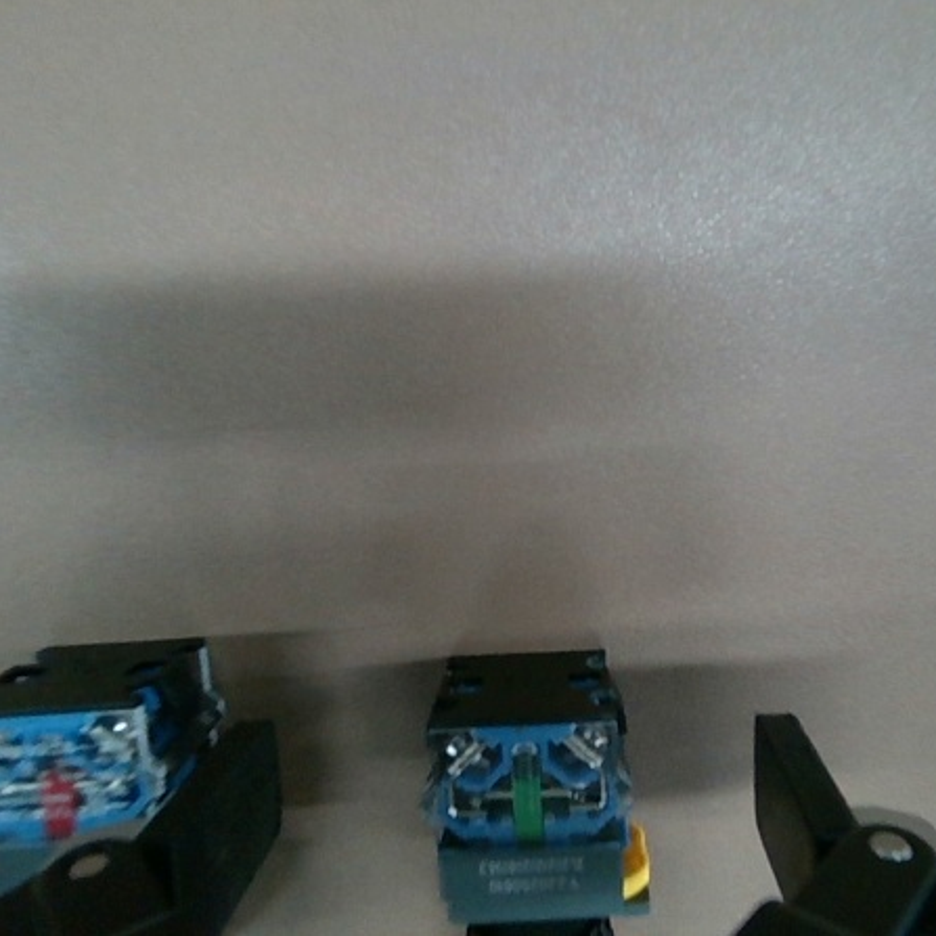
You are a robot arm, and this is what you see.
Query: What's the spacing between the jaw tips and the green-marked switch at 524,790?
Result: 22 mm
